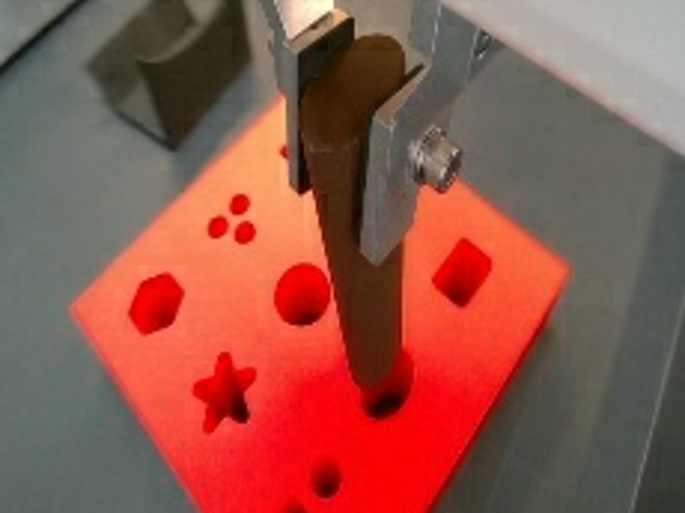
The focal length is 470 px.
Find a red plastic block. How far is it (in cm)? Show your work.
Position in the image: (218, 326)
Opposite edges: (116, 259), (453, 467)
Apparent size = sqrt((453 - 116)^2 + (467 - 259)^2) = 396 px
True size ≈ 23.8 cm
Depth = focal length * true size / apparent size = 470 * 23.8 / 396 = 28.2 cm
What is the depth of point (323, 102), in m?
0.127
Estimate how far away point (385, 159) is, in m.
0.113
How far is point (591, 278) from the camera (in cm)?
34.2
